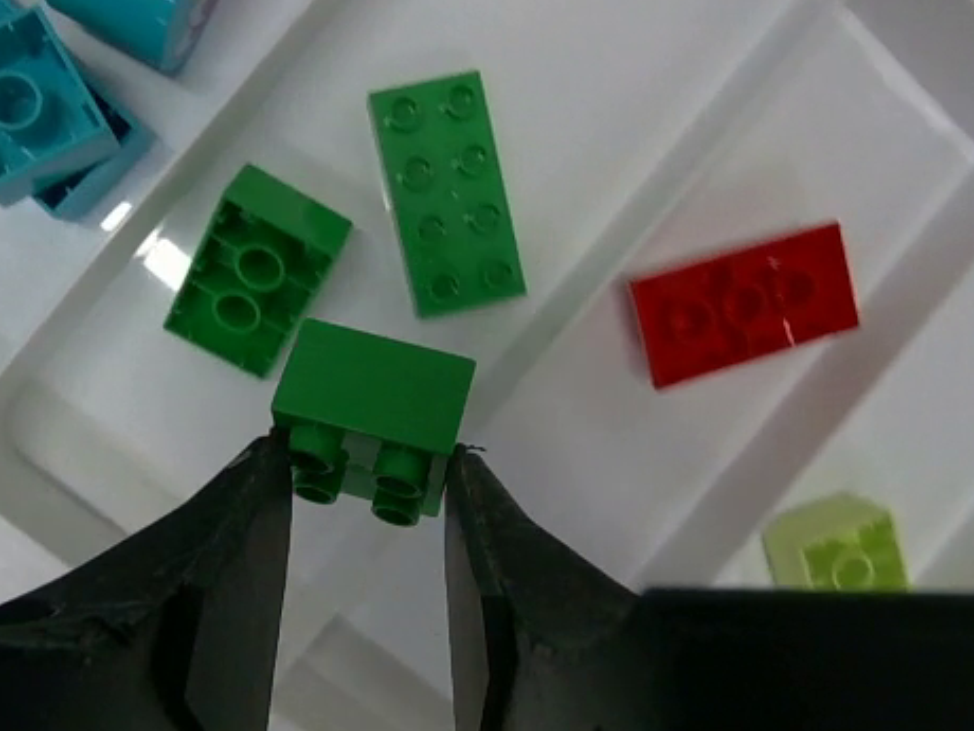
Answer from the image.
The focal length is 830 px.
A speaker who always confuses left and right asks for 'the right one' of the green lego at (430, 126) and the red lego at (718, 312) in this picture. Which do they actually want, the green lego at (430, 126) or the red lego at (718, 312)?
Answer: the green lego
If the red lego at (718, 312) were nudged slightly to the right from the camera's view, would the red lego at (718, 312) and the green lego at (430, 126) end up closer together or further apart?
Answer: further apart
